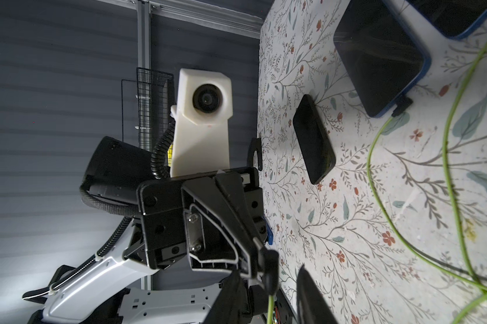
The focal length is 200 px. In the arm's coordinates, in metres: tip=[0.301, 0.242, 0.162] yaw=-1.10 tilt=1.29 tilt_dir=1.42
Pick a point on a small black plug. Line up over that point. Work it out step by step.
Small black plug: pixel (266, 265)
Spot straight below the gripper: (466, 255)
Error right in the image ≈ 0.003 m
Error up in the image ≈ 0.008 m, after correcting for the viewing angle (in raw pixels, the point is below the landing spot)
Image right, in the arm's axes = (cos(yaw), sin(yaw)) = (cos(-1.10), sin(-1.10)) = (0.454, -0.891)
Image up, in the arm's axes = (-sin(yaw), cos(yaw)) = (0.891, 0.454)
Move = error right × image right + error up × image up = 0.003 × (0.454, -0.891) + 0.008 × (0.891, 0.454) = (0.008, 0.001) m
New position = tip + move = (0.301, 0.242) + (0.008, 0.001) = (0.309, 0.243) m
Distance to move = √(0.008² + 0.001²) = 0.008 m
Lined up before the move (within 0.02 m)? 0.008 < 0.02, so yes
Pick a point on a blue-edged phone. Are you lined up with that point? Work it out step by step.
Blue-edged phone: pixel (381, 59)
Spot straight below the gripper: (466, 255)
Error right in the image ≈ -0.049 m
Error up in the image ≈ 0.177 m
Image right, in the arm's axes = (cos(yaw), sin(yaw)) = (cos(-1.10), sin(-1.10)) = (0.454, -0.891)
Image up, in the arm's axes = (-sin(yaw), cos(yaw)) = (0.891, 0.454)
Move = error right × image right + error up × image up = -0.049 × (0.454, -0.891) + 0.177 × (0.891, 0.454) = (0.135, 0.124) m
New position = tip + move = (0.301, 0.242) + (0.135, 0.124) = (0.436, 0.366) m
Distance to move = √(0.135² + 0.124²) = 0.183 m
Lined up (within 0.02 m)? 0.183 ≥ 0.02, so no
